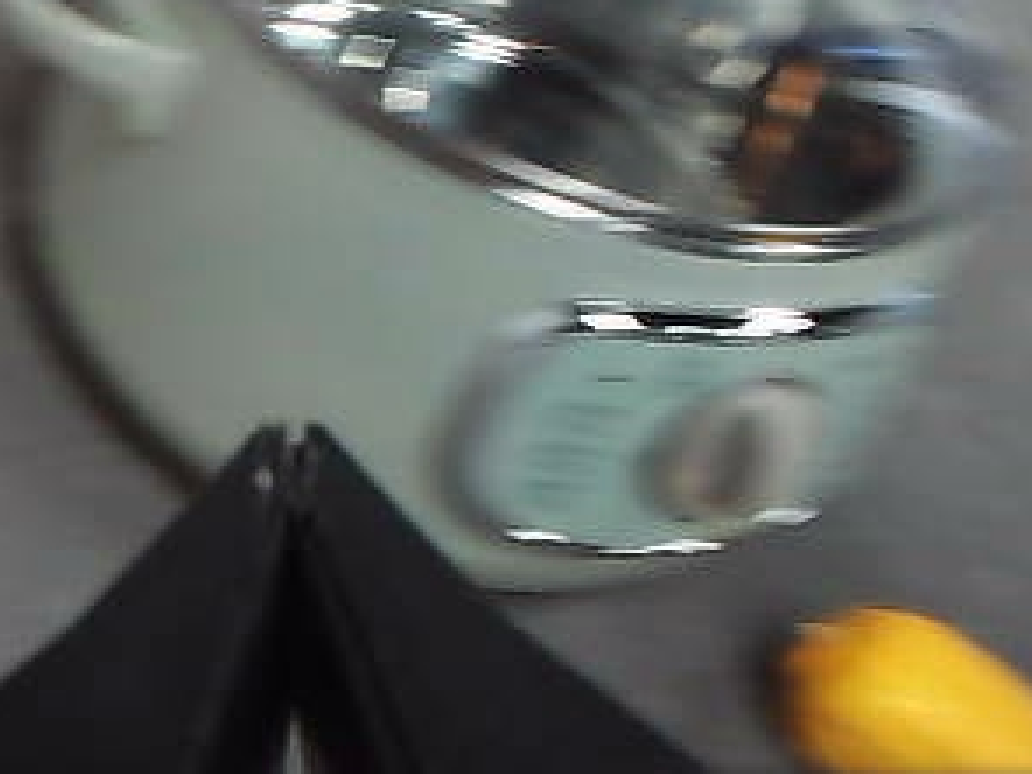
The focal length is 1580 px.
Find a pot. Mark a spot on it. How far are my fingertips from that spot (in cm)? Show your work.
Where the fingertips would meet: pixel (287, 480), depth ~ 13.3 cm
Pot: pixel (344, 124), depth ~ 33.4 cm
Forward = object depth - fingertip depth = 33.4 - 13.3 = 20.1 cm
Right of the fingertips ~ 1.2 cm
Down from the fingertips ~ -3.4 cm
Distance = sqrt(forward**2 + right**2 + down**2) = sqrt(20.1**2 + 1.2**2 + (-3.4)**2) = 20.4 cm
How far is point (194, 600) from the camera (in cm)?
9.8
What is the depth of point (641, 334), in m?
0.333
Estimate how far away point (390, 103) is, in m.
0.332
